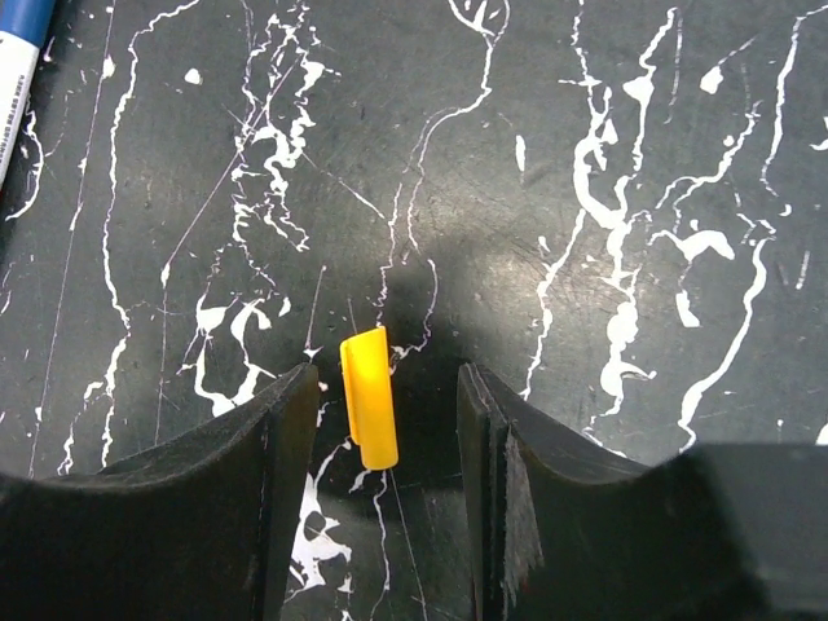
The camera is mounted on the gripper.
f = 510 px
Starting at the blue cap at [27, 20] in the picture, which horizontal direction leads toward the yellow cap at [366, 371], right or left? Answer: right
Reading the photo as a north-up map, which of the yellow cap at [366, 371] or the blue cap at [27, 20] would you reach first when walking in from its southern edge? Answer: the yellow cap
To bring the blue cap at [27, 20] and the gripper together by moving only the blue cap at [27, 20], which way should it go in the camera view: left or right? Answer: right
